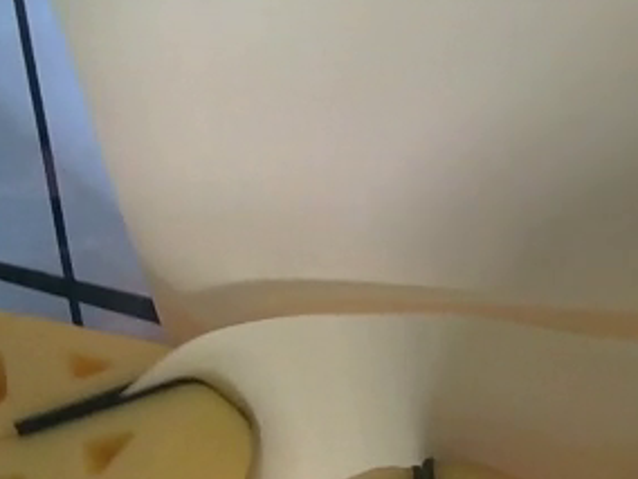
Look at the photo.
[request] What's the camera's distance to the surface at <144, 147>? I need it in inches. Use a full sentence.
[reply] The estimated depth of the surface at <144, 147> from the camera is 4.8 in.
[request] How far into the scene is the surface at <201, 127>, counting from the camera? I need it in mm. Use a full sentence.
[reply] The distance between the lens and the surface at <201, 127> is 111 mm.
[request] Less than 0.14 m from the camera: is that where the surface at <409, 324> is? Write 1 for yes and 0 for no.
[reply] 1
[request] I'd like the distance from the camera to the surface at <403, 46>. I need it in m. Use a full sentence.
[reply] The surface at <403, 46> sits 0.082 m from the camera.
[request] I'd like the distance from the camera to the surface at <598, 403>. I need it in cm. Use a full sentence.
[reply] From where the picture was taken, the surface at <598, 403> is about 7.5 cm away.
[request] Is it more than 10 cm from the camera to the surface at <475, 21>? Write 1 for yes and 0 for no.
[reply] 0
